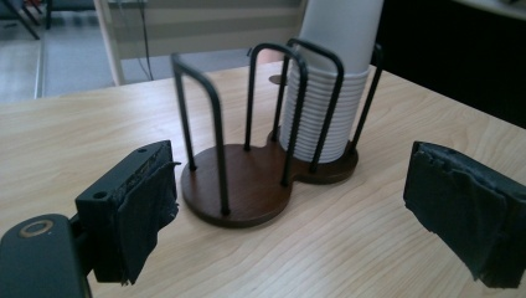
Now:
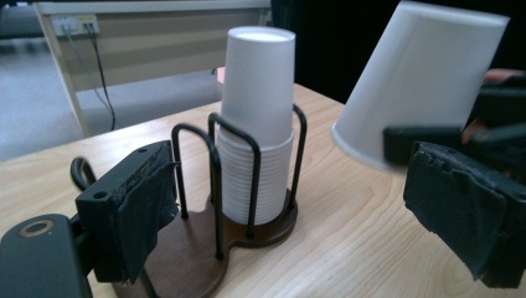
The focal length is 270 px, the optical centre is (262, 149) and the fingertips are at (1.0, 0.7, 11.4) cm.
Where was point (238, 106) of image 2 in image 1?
[322, 26]
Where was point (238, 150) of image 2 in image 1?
[317, 76]
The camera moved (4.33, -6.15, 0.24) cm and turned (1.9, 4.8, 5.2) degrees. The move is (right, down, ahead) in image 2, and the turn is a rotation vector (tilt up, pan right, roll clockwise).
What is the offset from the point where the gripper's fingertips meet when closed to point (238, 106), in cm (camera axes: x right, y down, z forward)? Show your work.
Same point in image 1: (322, 26)
Lens distortion: small
With the camera's turn undone = (322, 26) rotated by (-1.9, -4.8, -5.2) degrees = (287, 34)
Disparity in y = 34 - 106 = -72 px
Pixels from centre = 34 - 149 = -115 px
Depth = (focal length * move down - pixels from centre * move ahead) / disparity = (270 * (-6.15) - (-115) * 0.24) / (-72) = (-1660.5 - (-27.6)) / (-72) = -1632.9 / (-72) = 22.7 cm
Right of the camera = (x - centre x) * depth / focal length = (238 - 262) * 22.7 / 270 = -2.0 cm
Down from the camera = (y - centre y) * depth / focal length = (106 - 149) * 22.7 / 270 = -3.6 cm
From the fingertips = (right, down, depth) - fingertips = (-2.0, -3.6, 22.7) - (1.0, 0.7, 11.4) = (-3.0, -4.3, 11.3) cm
Between the fingers? no
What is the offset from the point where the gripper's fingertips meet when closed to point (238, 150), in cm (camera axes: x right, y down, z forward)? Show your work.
Same point in image 1: (317, 76)
Lens distortion: small
With the camera's turn undone = (317, 76) rotated by (-1.9, -4.8, -5.2) degrees = (287, 83)
Disparity in y = 83 - 150 = -67 px
Pixels from centre = 83 - 149 = -66 px
Depth = (focal length * move down - pixels from centre * move ahead) / disparity = (270 * (-6.15) - (-66) * 0.24) / (-67) = (-1660.5 - (-15.84)) / (-67) = -1644.66 / (-67) = 24.5 cm
Right of the camera = (x - centre x) * depth / focal length = (238 - 262) * 24.5 / 270 = -2.2 cm
Down from the camera = (y - centre y) * depth / focal length = (150 - 149) * 24.5 / 270 = 0.1 cm
From the fingertips = (right, down, depth) - fingertips = (-2.2, 0.1, 24.5) - (1.0, 0.7, 11.4) = (-3.2, -0.6, 13.1) cm
Between the fingers? no
